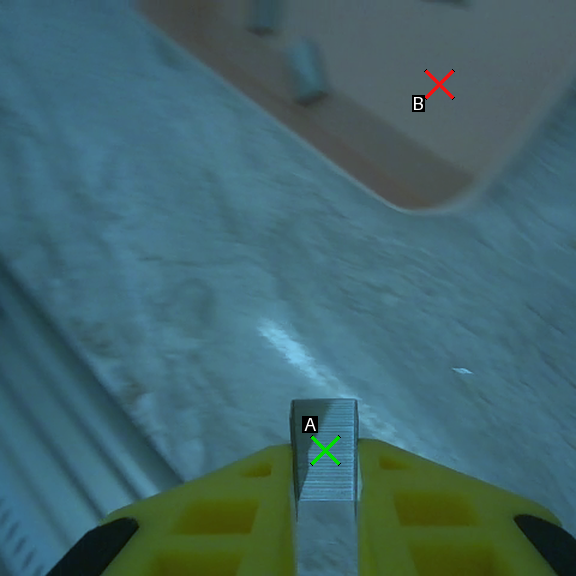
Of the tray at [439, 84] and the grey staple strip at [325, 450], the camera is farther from the tray.
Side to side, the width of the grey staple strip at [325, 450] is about 12 millimetres.
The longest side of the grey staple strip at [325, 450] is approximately 20 millimetres.
